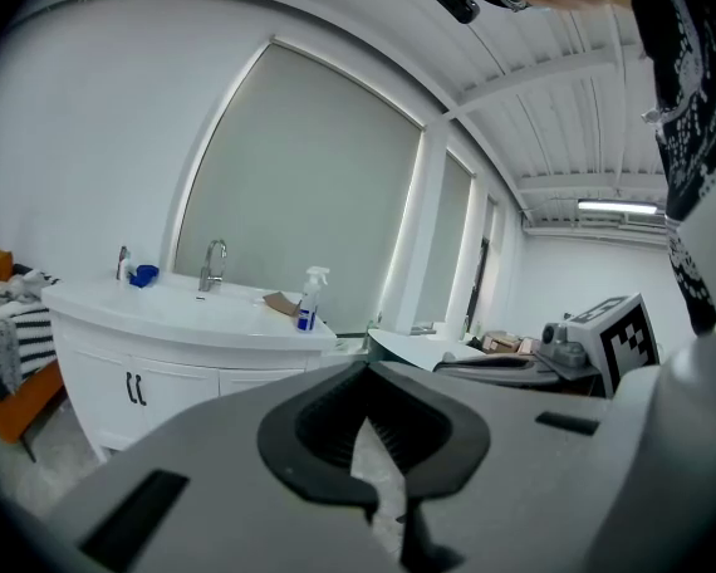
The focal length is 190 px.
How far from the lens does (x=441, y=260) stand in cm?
197.7

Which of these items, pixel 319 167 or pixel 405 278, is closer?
pixel 319 167

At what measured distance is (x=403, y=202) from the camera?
156.9cm

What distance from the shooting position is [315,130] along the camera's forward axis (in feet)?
3.420

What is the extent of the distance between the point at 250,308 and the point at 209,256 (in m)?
0.303

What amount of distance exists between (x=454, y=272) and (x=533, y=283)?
2281mm

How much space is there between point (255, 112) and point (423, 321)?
236.2 centimetres

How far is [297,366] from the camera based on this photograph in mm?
633

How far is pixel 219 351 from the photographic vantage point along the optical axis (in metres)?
0.490

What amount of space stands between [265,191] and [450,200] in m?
1.900

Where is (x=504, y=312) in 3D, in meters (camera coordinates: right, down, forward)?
(2.647, 0.511, 2.870)

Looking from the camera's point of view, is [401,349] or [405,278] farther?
[405,278]

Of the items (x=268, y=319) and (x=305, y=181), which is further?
(x=305, y=181)

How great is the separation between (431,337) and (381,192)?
1761 millimetres

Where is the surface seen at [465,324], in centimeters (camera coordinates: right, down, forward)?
(138.0, 51.4, 220.5)

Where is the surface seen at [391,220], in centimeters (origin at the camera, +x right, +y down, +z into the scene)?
(28.6, -57.0, 154.2)

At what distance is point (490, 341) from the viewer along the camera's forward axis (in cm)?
232.9

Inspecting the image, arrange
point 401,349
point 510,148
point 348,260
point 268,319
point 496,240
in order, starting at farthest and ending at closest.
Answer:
point 496,240 > point 510,148 > point 348,260 > point 401,349 > point 268,319

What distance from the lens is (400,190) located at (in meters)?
1.522

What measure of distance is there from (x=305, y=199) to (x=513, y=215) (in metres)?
3.404

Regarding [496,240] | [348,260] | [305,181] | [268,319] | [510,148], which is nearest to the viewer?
[268,319]

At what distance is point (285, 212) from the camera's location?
1098mm

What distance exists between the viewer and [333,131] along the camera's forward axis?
1.104 meters
